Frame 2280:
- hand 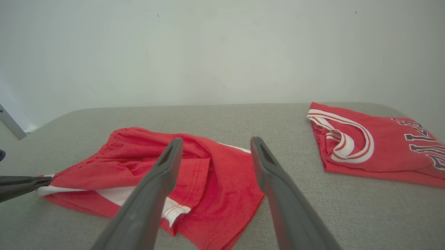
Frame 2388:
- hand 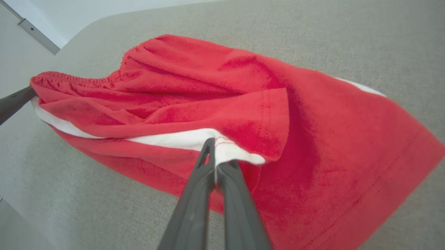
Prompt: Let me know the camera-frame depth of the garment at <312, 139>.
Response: Approximately 13.5 centimetres.

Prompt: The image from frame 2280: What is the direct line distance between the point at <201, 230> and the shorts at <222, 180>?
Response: Just about 6.7 centimetres.

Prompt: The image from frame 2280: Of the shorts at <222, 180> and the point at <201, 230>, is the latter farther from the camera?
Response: No

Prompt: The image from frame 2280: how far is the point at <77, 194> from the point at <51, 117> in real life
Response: Just about 93.2 centimetres.

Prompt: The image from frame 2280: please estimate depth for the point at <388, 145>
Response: I'd estimate 25.6 centimetres.

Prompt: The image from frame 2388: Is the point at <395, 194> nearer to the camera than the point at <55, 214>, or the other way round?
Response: The point at <395, 194> is closer.

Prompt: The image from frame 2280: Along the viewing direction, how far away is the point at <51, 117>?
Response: Its depth is about 85.1 centimetres.

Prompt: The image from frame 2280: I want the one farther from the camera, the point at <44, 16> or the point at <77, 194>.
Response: Looks like the point at <44, 16>.

